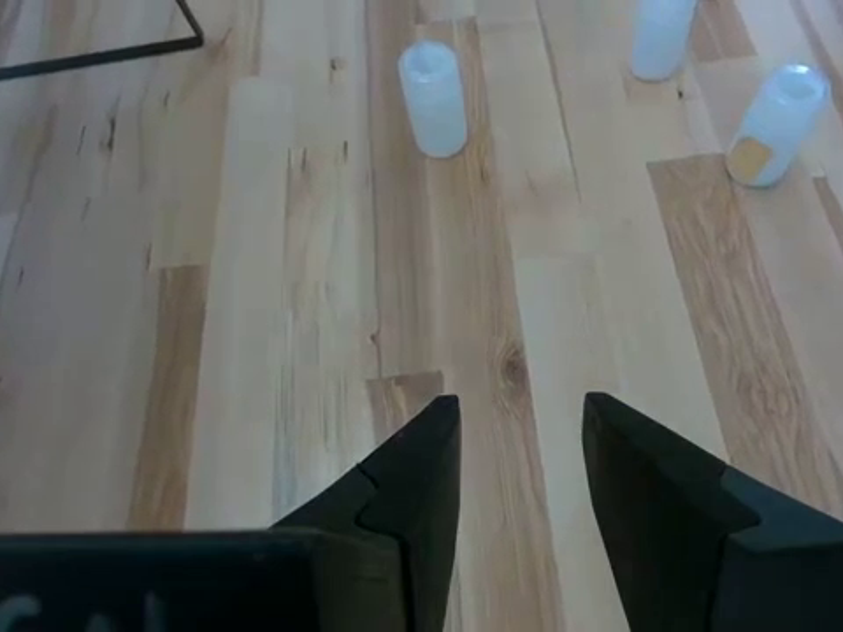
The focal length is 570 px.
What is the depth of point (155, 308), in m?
0.32
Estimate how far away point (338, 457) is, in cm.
28.1
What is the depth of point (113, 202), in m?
0.36
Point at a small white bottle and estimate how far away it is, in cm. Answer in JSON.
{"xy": [425, 64], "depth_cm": 30.4}
